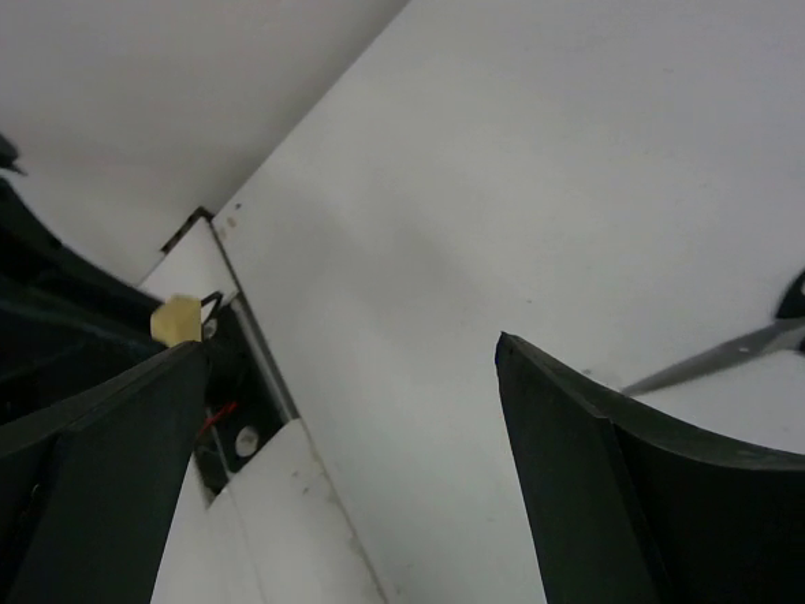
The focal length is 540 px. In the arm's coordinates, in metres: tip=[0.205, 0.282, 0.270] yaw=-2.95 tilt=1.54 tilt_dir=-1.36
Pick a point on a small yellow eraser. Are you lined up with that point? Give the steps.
Small yellow eraser: pixel (174, 324)
Where the gripper would land if lowered straight down: (610, 524)
Gap right in the picture ~ -0.094 m
Gap up in the picture ~ 0.046 m
Picture right, in the arm's axes = (cos(yaw), sin(yaw)) = (cos(-2.95), sin(-2.95)) = (-0.982, -0.190)
Picture up, in the arm's axes = (-sin(yaw), cos(yaw)) = (0.190, -0.982)
Move = gap right * picture right + gap up * picture up = -0.094 * (-0.982, -0.190) + 0.046 * (0.190, -0.982) = (0.101, -0.027) m
Target = tip + move = (0.205, 0.282) + (0.101, -0.027) = (0.306, 0.255) m
Length of the move = sqrt(0.101**2 + (-0.027)**2) = 0.105 m
Lined up (within 0.02 m)? 0.105 >= 0.02, so no
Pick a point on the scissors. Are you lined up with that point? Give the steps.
Scissors: pixel (782, 336)
Where the gripper would land if lowered straight down: (610, 524)
Gap right in the picture ~ 0.118 m
Gap up in the picture ~ 0.078 m
Picture right, in the arm's axes = (cos(yaw), sin(yaw)) = (cos(-2.95), sin(-2.95)) = (-0.982, -0.190)
Picture up, in the arm's axes = (-sin(yaw), cos(yaw)) = (0.190, -0.982)
Move = gap right * picture right + gap up * picture up = 0.118 * (-0.982, -0.190) + 0.078 * (0.190, -0.982) = (-0.101, -0.099) m
Target = tip + move = (0.205, 0.282) + (-0.101, -0.099) = (0.104, 0.183) m
Length of the move = sqrt((-0.101)**2 + (-0.099)**2) = 0.141 m
Lined up (within 0.02 m)? 0.141 >= 0.02, so no
